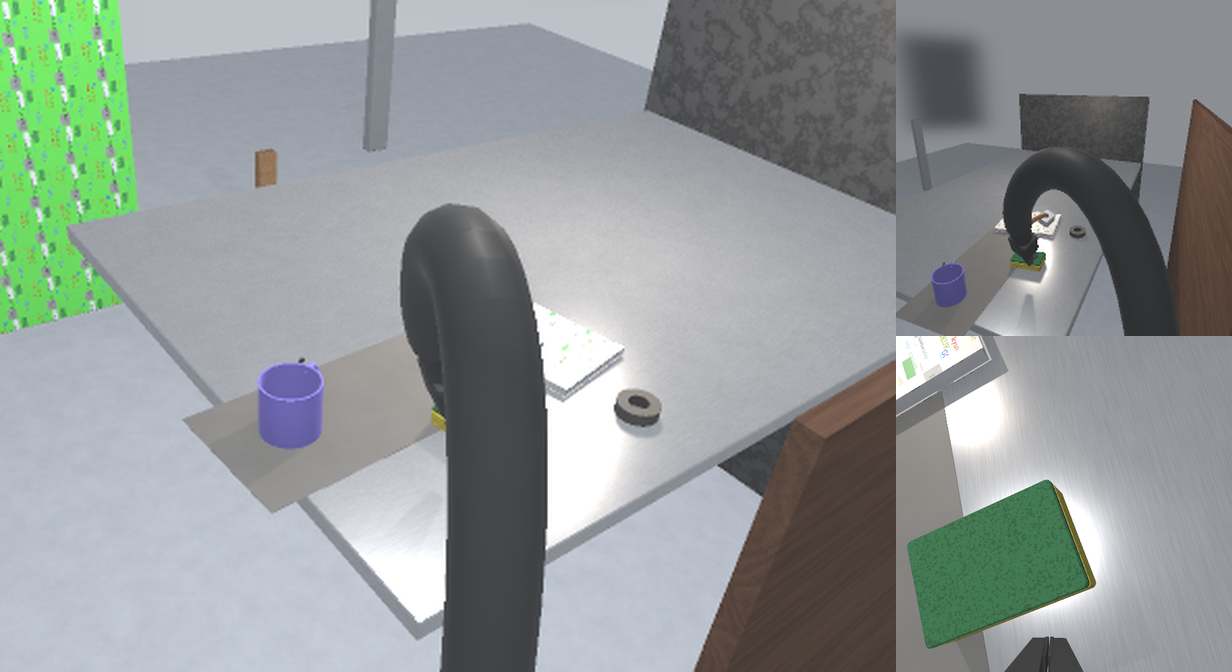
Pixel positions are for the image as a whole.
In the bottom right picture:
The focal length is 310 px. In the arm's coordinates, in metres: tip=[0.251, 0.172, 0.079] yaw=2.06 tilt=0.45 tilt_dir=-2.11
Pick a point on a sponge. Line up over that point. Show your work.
Sponge: pixel (997, 564)
Going straight down, the gripper lands at: (1071, 632)
Offset right in the image ≈ -0.037 m
Offset up in the image ≈ 0.039 m
Image right, in the arm's axes = (cos(yaw), sin(yaw)) = (cos(2.06), sin(2.06)) = (-0.470, 0.883)
Image up, in the arm's axes = (-sin(yaw), cos(yaw)) = (-0.883, -0.470)
Move = offset right × image right + offset up × image up = -0.037 × (-0.470, 0.883) + 0.039 × (-0.883, -0.470) = (-0.017, -0.051) m
Target = tip + move = (0.251, 0.172) + (-0.017, -0.051) = (0.234, 0.121) m
Length of the move = √((-0.017)² + (-0.051)²) = 0.054 m
Already lined up (within 0.02 m)? 0.054 ≥ 0.02, so no
